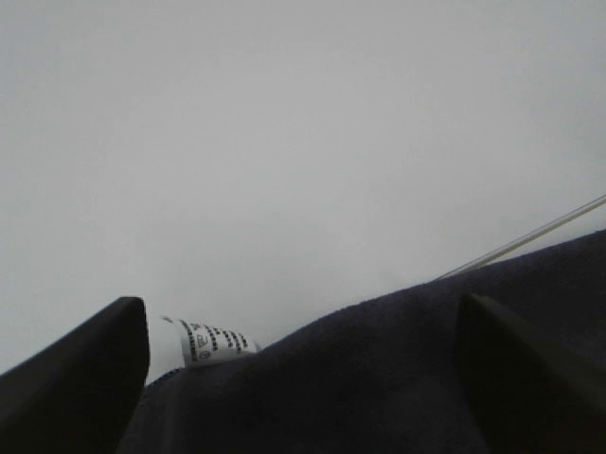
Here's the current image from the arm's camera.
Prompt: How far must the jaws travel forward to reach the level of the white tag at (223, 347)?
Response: Approximately 5.4cm.

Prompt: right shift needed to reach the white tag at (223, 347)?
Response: No

